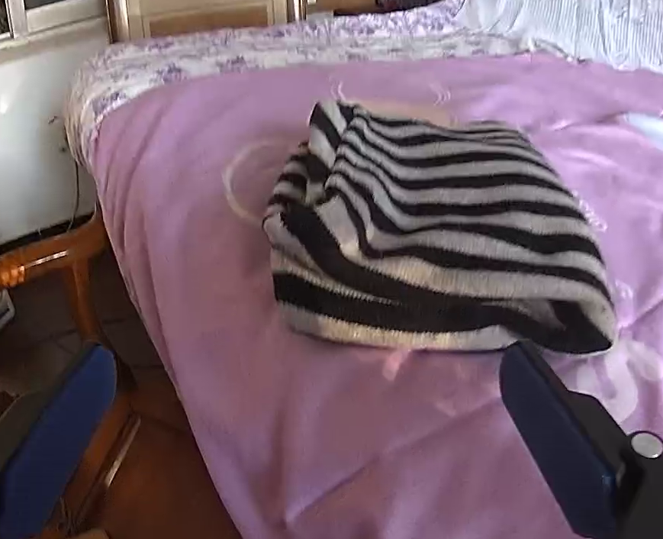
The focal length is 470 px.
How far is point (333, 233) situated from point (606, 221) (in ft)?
0.919

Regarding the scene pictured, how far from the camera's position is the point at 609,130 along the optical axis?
0.490 m

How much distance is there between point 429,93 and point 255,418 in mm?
457

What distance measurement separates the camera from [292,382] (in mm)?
241

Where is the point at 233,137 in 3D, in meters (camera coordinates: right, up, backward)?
(-0.091, 0.122, -0.419)

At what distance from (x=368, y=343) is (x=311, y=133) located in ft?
0.466

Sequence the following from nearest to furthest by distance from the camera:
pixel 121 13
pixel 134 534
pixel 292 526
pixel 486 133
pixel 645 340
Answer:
pixel 292 526
pixel 645 340
pixel 486 133
pixel 134 534
pixel 121 13

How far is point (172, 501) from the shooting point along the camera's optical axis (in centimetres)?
49.1

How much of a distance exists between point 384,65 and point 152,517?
67.4 cm

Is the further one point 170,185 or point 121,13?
point 121,13

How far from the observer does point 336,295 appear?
233mm

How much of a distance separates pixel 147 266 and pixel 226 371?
0.126 meters

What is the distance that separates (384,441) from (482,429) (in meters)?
0.047

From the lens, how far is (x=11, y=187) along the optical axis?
1199mm

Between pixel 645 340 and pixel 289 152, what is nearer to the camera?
pixel 645 340

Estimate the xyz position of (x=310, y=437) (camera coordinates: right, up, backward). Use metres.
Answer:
(-0.010, -0.084, -0.224)

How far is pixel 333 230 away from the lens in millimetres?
214

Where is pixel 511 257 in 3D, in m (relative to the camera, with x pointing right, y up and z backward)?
(0.095, 0.005, -0.235)

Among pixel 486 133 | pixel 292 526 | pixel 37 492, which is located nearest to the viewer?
pixel 37 492

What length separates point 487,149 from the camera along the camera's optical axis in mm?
320

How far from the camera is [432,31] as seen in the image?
84.0 cm

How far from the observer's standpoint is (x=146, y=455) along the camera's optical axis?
0.538 meters

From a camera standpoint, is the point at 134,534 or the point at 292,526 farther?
the point at 134,534
